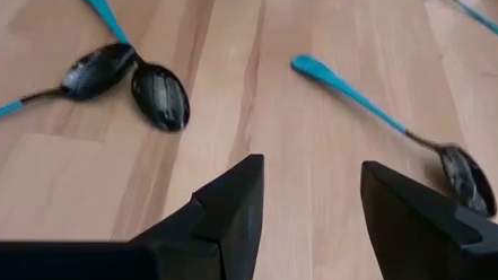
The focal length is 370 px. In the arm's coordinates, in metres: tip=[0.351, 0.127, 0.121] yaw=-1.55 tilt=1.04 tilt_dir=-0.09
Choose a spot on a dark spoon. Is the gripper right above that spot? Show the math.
Dark spoon: pixel (157, 88)
Spot straight below the gripper: (256, 272)
Error right in the picture ≈ -0.077 m
Error up in the picture ≈ 0.108 m
Picture right, in the arm's axes = (cos(yaw), sin(yaw)) = (cos(-1.55), sin(-1.55)) = (0.021, -1.000)
Picture up, in the arm's axes = (-sin(yaw), cos(yaw)) = (1.000, 0.021)
Move = error right * picture right + error up * picture up = -0.077 * (0.021, -1.000) + 0.108 * (1.000, 0.021) = (0.106, 0.079) m
New position = tip + move = (0.351, 0.127) + (0.106, 0.079) = (0.457, 0.206) m
Distance to move = sqrt(0.106^2 + 0.079^2) = 0.132 m
Lined up (within 0.02 m)? 0.132 >= 0.02, so no
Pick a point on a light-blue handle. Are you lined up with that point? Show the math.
Light-blue handle: pixel (305, 63)
Spot straight below the gripper: (256, 272)
Error right in the picture ≈ 0.032 m
Error up in the picture ≈ 0.164 m
Picture right, in the arm's axes = (cos(yaw), sin(yaw)) = (cos(-1.55), sin(-1.55)) = (0.021, -1.000)
Picture up, in the arm's axes = (-sin(yaw), cos(yaw)) = (1.000, 0.021)
Move = error right * picture right + error up * picture up = 0.032 * (0.021, -1.000) + 0.164 * (1.000, 0.021) = (0.165, -0.029) m
New position = tip + move = (0.351, 0.127) + (0.165, -0.029) = (0.516, 0.098) m
Distance to move = sqrt(0.165^2 + (-0.029)^2) = 0.168 m
Lined up (within 0.02 m)? 0.168 >= 0.02, so no
